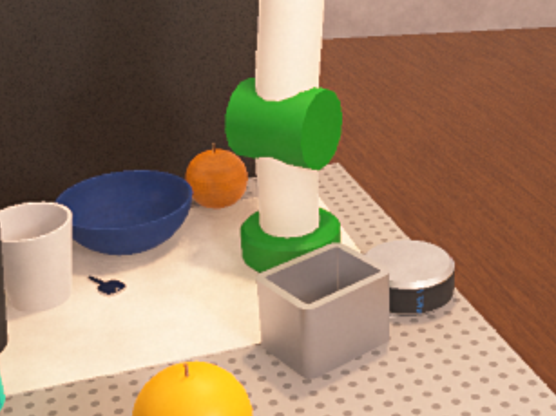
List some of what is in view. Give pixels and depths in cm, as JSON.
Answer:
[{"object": "bowl", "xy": [127, 207], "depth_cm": 101.3}, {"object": "bin", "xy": [328, 321], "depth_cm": 72.9}, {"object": "can", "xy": [415, 275], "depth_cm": 80.9}]

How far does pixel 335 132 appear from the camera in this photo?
86.9 cm

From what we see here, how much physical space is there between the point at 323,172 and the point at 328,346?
1.312 feet

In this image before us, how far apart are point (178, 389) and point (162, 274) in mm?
298

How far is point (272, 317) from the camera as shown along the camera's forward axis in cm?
75.5

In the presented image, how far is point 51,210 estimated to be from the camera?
0.880m

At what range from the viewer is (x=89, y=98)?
1.298 meters

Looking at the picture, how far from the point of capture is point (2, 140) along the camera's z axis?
128.8cm

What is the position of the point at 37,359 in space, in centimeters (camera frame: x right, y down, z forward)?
(-20.3, 12.7, 79.0)

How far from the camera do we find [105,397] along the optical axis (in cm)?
74.1

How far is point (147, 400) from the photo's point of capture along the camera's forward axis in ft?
2.045

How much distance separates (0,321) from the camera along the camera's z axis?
2.596ft

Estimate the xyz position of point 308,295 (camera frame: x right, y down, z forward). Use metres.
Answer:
(0.027, 0.075, 0.801)
